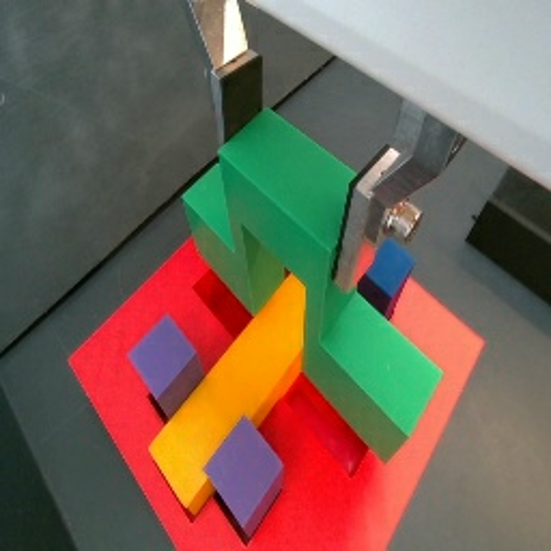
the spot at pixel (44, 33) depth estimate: 31.7cm
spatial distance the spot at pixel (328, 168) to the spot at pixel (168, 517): 18.5cm
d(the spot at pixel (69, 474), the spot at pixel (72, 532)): 3.3cm
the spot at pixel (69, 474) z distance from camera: 27.2cm
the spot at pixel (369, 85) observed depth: 49.0cm
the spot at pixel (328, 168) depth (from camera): 14.5cm
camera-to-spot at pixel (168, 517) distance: 21.1cm
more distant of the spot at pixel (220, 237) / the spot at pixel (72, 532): the spot at pixel (72, 532)
